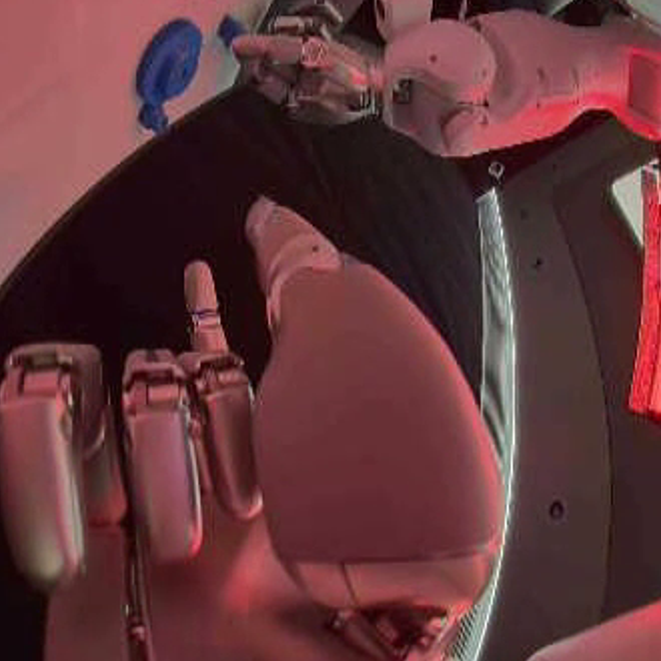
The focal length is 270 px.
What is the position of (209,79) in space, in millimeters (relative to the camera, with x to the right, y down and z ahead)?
(-120, -220, 221)

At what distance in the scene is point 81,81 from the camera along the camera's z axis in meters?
0.081

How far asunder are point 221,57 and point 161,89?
4.24 inches

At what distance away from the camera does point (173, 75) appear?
137 millimetres

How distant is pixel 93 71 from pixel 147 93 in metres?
0.053

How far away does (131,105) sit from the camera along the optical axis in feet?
0.456

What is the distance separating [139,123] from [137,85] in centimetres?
4.6

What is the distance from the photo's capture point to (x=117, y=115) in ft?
0.432

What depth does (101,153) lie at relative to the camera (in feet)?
0.464

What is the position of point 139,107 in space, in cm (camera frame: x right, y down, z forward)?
(-14.6, -14.7, 15.0)

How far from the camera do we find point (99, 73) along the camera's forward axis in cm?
9.0

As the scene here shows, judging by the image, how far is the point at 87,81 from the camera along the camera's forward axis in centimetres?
8.5

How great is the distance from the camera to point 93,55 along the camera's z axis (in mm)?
77

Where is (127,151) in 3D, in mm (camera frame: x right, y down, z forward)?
(-178, -133, 175)

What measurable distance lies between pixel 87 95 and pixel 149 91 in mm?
51

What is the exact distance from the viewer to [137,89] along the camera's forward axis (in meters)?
0.129
